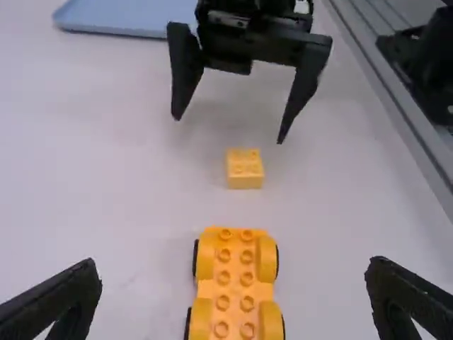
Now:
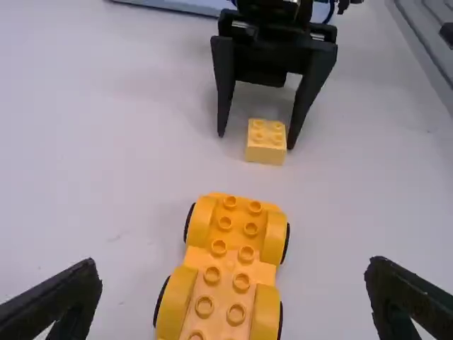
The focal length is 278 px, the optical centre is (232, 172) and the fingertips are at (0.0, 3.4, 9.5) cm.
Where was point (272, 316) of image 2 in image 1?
[277, 327]
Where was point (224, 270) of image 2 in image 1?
[232, 296]
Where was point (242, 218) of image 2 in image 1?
[238, 247]
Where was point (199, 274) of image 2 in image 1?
[213, 303]
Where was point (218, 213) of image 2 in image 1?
[218, 246]
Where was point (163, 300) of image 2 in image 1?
[191, 329]
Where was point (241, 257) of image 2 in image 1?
[243, 281]
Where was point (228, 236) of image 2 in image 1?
[229, 265]
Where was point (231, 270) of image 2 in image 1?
[237, 294]
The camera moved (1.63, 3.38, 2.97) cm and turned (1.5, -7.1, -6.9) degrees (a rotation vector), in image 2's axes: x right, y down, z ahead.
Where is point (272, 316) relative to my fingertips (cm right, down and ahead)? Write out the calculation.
In image 1: (277, 327)
Lens distortion: small
With the camera's turn undone = (277, 327) rotated by (-1.5, 7.1, 6.9) degrees = (294, 347)
Shift in y = 347 - 316 = 31 px
Pixels from centre = 347 - 172 = 175 px
Depth = (focal length × move down - pixels from centre × move ahead) / shift = (278 × 3.38 - 175 × 2.97) / 31 = (939.64 - 519.75) / 31 = 419.89 / 31 = 13.5 cm
Right of the camera = (x - centre x) × depth / focal length = (272 - 232) × 13.5 / 278 = 1.9 cm
Down from the camera = (y - centre y) × depth / focal length = (316 - 172) × 13.5 / 278 = 7.0 cm
From the fingertips = (right, down, depth) - fingertips = (1.9, 7.0, 13.5) - (0.0, 3.4, 9.5) = (1.9, 3.6, 4.0) cm
Is that point where the fingertips would close? no
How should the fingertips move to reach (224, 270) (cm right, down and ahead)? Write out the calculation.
In image 1: (232, 296)
Lens distortion: small
With the camera's turn undone = (232, 296) rotated by (-1.5, 7.1, 6.9) degrees = (251, 307)
Shift in y = 307 - 270 = 37 px
Pixels from centre = 307 - 172 = 135 px
Depth = (focal length × move down - pixels from centre × move ahead) / shift = (278 × 3.38 - 135 × 2.97) / 37 = (939.64 - 400.95) / 37 = 538.69 / 37 = 14.6 cm
Right of the camera = (x - centre x) × depth / focal length = (224 - 232) × 14.6 / 278 = -0.4 cm
Down from the camera = (y - centre y) × depth / focal length = (270 - 172) × 14.6 / 278 = 5.1 cm
From the fingertips = (right, down, depth) - fingertips = (-0.4, 5.1, 14.6) - (0.0, 3.4, 9.5) = (-0.4, 1.7, 5.1) cm
Is that point where the fingertips would close? no
